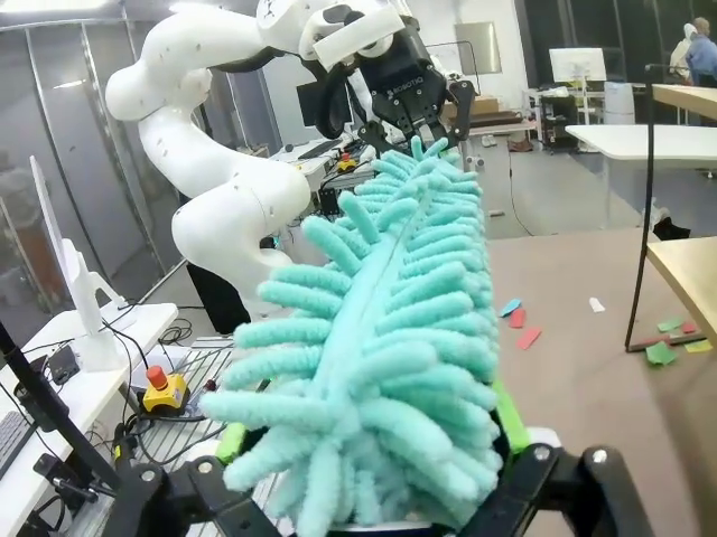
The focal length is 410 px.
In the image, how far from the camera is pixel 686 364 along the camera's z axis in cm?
40.4

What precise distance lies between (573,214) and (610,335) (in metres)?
2.81

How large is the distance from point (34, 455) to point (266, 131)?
6.35 meters

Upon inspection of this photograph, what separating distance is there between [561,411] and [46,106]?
362.8 cm

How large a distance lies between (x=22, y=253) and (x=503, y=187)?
4086mm

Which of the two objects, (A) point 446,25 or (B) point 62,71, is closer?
(B) point 62,71

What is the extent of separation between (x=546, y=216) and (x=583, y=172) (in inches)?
50.14

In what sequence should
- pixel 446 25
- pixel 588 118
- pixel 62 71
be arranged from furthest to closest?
pixel 446 25 > pixel 588 118 > pixel 62 71

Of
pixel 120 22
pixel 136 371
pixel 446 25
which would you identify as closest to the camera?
pixel 136 371

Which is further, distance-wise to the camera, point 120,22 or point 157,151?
point 120,22

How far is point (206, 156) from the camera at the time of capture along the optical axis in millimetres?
614

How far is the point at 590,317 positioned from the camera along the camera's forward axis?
21.29 inches

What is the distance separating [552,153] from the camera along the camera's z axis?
4.44 m

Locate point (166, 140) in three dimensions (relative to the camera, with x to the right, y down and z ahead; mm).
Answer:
(-329, -240, 610)

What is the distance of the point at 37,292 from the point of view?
2255mm

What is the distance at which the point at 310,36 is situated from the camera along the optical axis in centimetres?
34.4

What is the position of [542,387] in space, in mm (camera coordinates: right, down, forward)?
(230, 134, 456)

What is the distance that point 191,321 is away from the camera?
8.481 ft

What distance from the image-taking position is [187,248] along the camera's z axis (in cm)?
57.5

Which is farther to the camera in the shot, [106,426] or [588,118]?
[588,118]

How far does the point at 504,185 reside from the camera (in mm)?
3669

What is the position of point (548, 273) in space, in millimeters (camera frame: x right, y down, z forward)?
(340, -12, 669)

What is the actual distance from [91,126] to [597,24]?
7.47 meters
